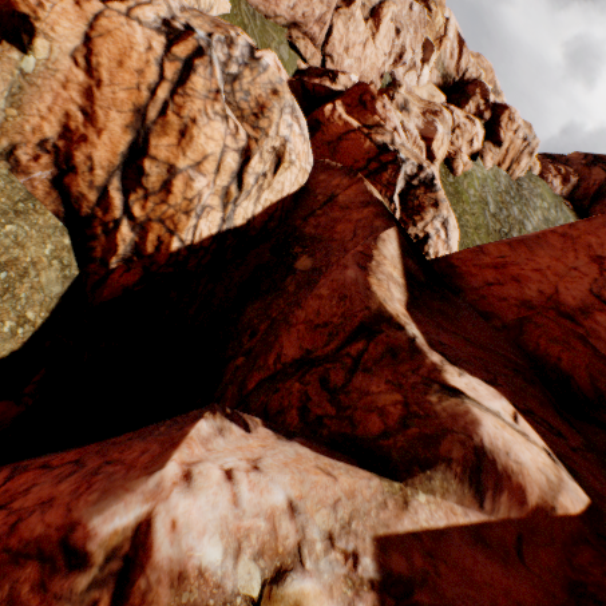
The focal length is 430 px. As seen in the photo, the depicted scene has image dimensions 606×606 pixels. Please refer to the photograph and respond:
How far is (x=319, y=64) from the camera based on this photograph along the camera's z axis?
26.3 metres

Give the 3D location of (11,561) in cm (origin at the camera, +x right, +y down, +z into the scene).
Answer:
(-343, 301, 568)

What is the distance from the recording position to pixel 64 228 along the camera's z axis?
1290 cm

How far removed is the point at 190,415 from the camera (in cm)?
800

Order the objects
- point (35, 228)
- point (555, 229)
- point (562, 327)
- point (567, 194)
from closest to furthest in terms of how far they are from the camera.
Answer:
point (35, 228)
point (562, 327)
point (555, 229)
point (567, 194)

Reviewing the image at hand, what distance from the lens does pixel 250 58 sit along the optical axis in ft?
48.8

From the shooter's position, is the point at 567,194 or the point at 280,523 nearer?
the point at 280,523

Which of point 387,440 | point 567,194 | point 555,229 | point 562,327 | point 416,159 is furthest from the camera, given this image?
point 567,194

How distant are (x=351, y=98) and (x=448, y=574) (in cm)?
2237

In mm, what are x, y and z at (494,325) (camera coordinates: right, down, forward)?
(8367, 922, 18344)

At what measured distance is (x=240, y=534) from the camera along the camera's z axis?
6258 mm

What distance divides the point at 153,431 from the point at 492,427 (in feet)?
21.8

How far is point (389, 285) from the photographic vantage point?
13.2 m

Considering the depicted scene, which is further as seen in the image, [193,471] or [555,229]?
[555,229]

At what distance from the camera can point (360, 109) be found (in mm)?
22638

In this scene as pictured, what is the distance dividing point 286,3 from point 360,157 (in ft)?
35.4

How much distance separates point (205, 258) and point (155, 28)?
736 centimetres

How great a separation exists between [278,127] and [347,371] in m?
9.54

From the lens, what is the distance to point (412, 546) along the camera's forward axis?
24.3ft

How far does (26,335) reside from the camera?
1156cm

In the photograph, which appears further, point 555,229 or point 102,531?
point 555,229

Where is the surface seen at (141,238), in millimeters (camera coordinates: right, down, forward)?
(-4937, -2047, 13376)

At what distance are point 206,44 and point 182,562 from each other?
1374cm
